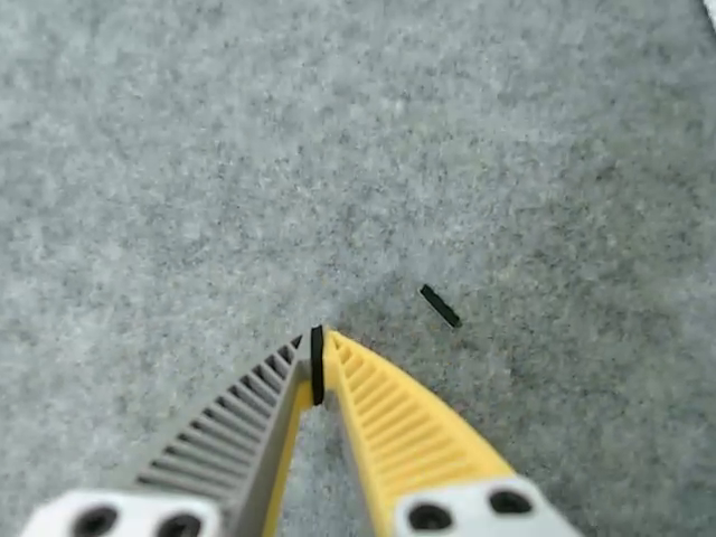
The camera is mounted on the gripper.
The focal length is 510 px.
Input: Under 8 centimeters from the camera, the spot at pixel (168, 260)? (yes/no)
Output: No
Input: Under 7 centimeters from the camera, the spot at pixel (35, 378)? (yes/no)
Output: No
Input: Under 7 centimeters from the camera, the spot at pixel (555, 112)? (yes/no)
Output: No
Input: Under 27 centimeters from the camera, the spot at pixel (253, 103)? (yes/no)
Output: Yes
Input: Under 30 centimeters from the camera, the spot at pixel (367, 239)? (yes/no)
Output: Yes
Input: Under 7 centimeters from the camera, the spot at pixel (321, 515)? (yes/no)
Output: No
